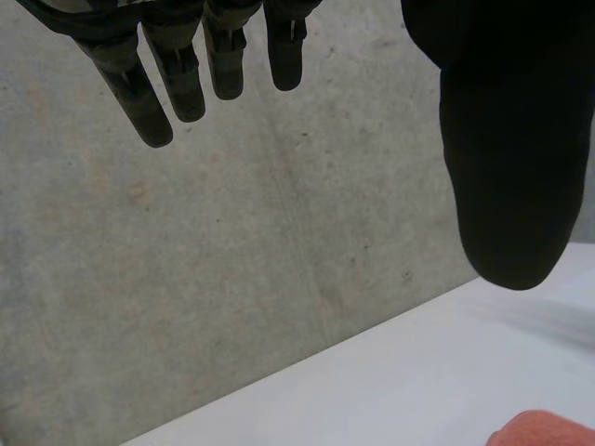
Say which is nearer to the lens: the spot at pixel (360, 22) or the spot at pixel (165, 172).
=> spot at pixel (165, 172)
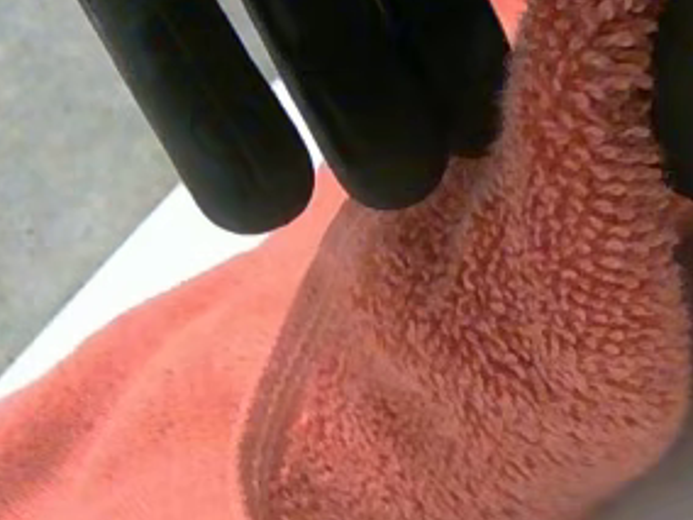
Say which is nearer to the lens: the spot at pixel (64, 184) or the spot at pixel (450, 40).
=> spot at pixel (450, 40)
